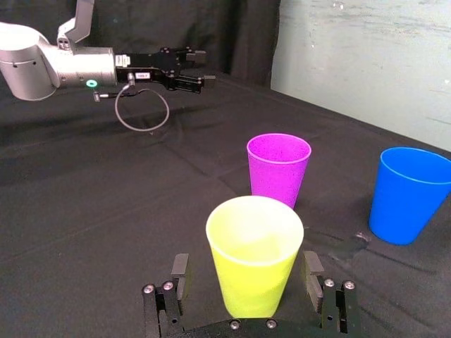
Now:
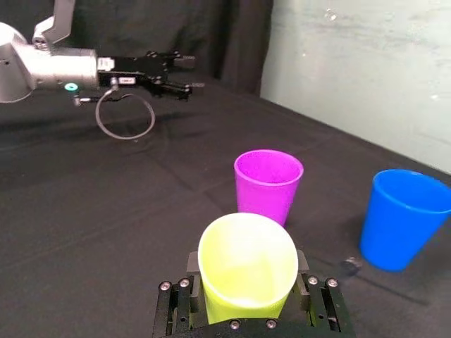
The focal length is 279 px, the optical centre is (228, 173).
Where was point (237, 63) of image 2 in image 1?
[246, 57]
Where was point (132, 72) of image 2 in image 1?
[147, 68]
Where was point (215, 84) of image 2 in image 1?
[226, 78]
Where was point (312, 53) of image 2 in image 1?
[321, 44]
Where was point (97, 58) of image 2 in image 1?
[115, 55]
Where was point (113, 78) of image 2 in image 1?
[130, 74]
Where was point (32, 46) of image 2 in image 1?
[55, 46]
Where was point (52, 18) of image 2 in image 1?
[73, 19]
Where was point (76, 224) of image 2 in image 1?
[101, 208]
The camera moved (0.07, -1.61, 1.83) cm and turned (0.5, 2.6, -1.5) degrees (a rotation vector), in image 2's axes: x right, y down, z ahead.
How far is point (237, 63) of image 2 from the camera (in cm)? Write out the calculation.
In image 1: (246, 57)
Lens distortion: small
Corrected for the turn = (246, 57) rotated by (-0.5, -2.6, 1.5) degrees = (236, 60)
Disparity in y = 60 - 63 = -3 px, too small to triangulate
Depth by eye ~ 90.8 cm
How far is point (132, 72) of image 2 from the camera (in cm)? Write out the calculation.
In image 1: (147, 68)
Lens distortion: small
Corrected for the turn = (147, 68) rotated by (-0.5, -2.6, 1.5) degrees = (136, 67)
Disparity in y = 67 - 72 = -5 px, too small to triangulate
Depth by eye ~ 39.3 cm
